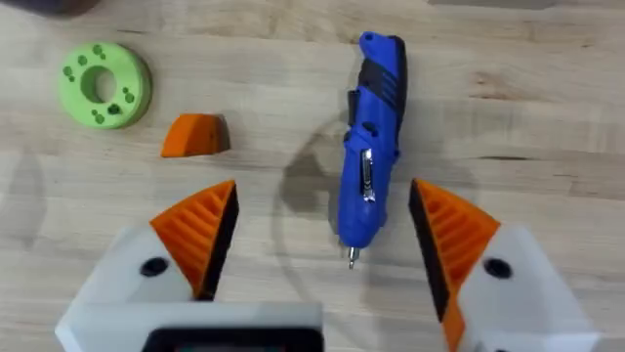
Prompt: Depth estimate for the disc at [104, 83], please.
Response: The disc at [104, 83] sits about 37.6 cm away.

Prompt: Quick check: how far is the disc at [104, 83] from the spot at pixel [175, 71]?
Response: It's about 7.7 cm.

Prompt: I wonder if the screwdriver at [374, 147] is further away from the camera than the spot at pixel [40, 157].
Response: no

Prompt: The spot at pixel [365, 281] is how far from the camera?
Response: Roughly 38.0 cm.

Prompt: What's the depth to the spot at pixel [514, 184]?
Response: Close to 36.2 cm.

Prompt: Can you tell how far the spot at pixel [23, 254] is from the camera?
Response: That's 40.0 cm.

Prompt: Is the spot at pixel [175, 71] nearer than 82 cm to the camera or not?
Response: yes

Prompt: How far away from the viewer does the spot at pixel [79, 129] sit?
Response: Around 38.4 cm.

